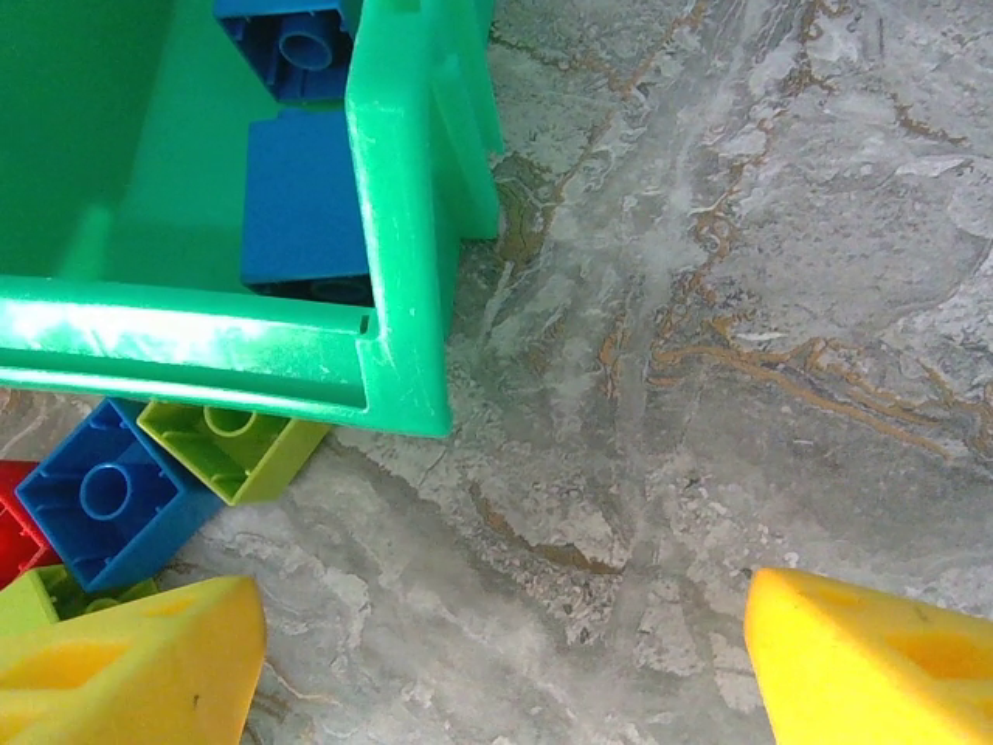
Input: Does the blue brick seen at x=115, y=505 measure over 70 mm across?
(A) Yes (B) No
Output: B
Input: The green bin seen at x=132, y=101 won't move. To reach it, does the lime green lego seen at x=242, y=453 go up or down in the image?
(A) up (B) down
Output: A
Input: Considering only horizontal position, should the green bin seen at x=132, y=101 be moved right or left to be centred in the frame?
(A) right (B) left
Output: A
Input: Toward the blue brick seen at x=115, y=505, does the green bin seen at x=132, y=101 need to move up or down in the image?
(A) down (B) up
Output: A
